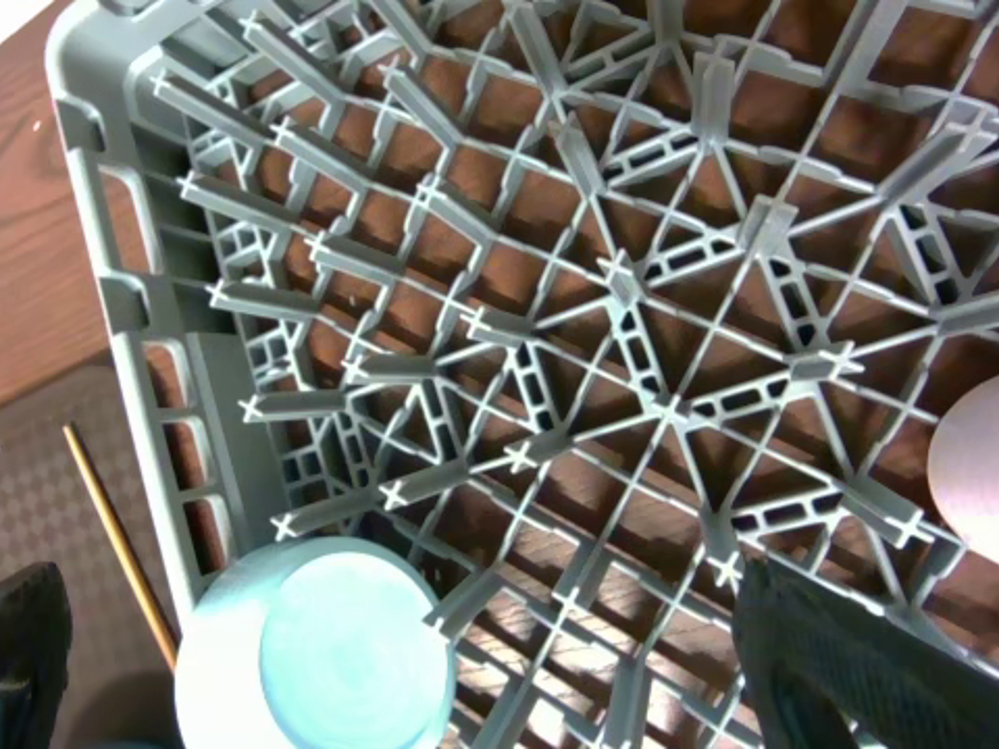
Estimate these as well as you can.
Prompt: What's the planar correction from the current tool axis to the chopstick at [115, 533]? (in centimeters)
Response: It's 18.4 cm left and 19.5 cm down.

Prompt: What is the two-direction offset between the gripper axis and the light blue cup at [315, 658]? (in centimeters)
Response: Move 3.6 cm left and 13.5 cm down.

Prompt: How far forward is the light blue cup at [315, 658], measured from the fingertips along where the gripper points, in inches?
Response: Roughly 4.6 in ahead of the tips.

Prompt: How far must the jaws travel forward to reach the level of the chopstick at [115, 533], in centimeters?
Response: Something like 26.7 cm.

